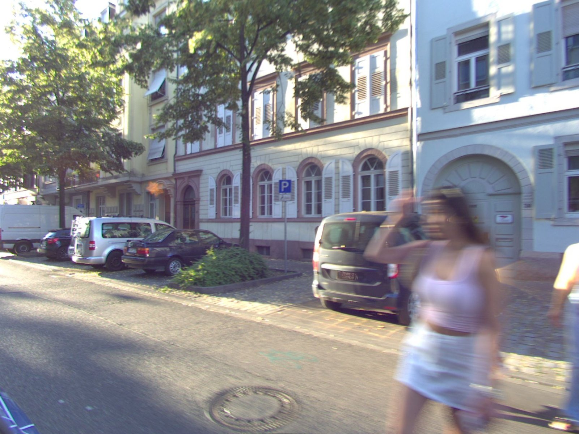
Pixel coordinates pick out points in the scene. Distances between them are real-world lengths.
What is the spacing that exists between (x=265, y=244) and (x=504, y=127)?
984 cm

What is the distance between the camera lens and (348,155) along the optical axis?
13496 mm

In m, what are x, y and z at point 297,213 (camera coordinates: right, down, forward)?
(0.33, -0.12, 14.98)

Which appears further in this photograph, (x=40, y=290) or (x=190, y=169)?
(x=190, y=169)

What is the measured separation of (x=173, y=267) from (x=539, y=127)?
11.0 meters

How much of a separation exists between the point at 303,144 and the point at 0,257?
1650 cm

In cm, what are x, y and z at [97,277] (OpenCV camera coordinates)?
(-588, 181, 1099)

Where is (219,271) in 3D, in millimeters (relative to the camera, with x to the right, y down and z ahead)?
(-1740, 1306, 8917)

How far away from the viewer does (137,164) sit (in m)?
23.3

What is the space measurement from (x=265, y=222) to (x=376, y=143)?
5904 millimetres

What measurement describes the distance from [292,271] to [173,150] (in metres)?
13.1

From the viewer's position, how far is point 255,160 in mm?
16626

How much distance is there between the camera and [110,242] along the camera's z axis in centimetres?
1209

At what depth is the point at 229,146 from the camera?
694 inches

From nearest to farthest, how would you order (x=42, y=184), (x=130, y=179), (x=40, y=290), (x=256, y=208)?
(x=40, y=290)
(x=256, y=208)
(x=130, y=179)
(x=42, y=184)

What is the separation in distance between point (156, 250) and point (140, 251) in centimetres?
45

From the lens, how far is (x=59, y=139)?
19.4 meters

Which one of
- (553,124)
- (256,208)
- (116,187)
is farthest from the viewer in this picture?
(116,187)

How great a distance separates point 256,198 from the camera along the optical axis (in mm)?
16739

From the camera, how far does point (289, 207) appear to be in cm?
1520

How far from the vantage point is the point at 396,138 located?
12.3 meters

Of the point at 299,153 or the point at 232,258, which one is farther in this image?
the point at 299,153

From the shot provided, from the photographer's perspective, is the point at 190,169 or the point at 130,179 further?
the point at 130,179
